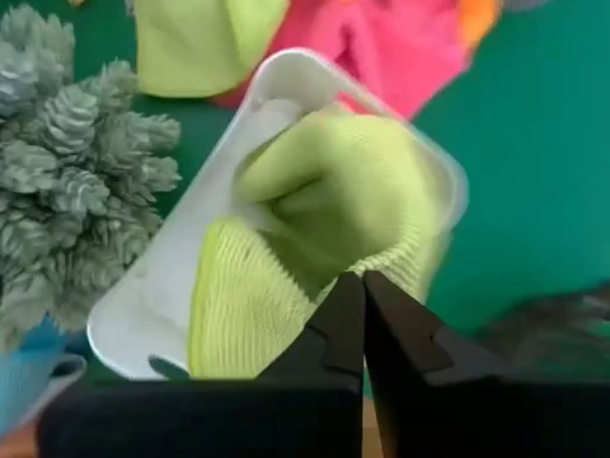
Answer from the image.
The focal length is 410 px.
the surface at (558,79) depth: 34 centimeters
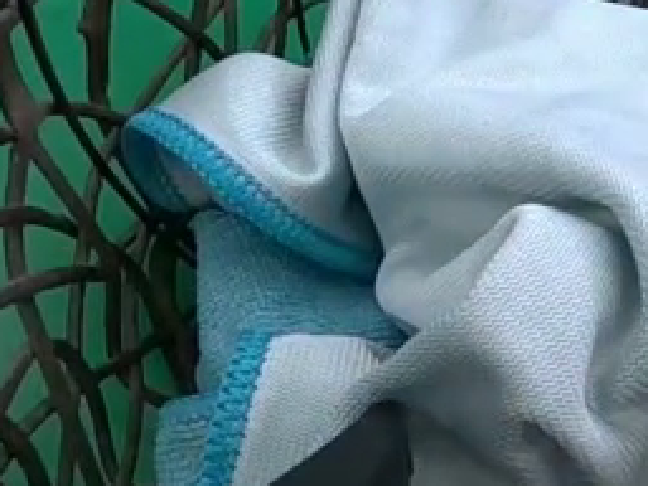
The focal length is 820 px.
the light blue towel @ (624,167) depth: 11 centimeters
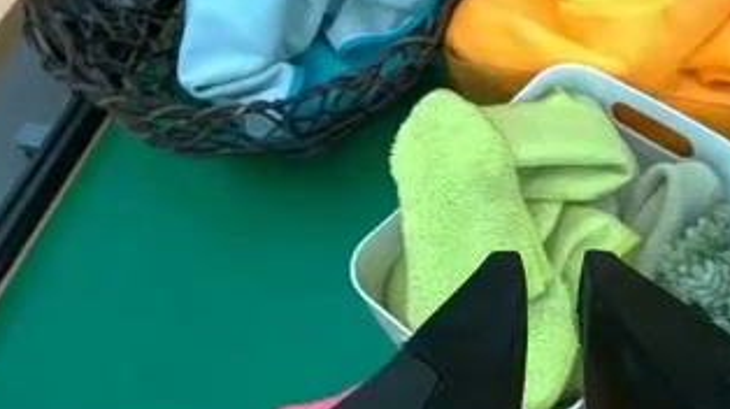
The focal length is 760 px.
the surface at (315,15) depth: 47 centimeters
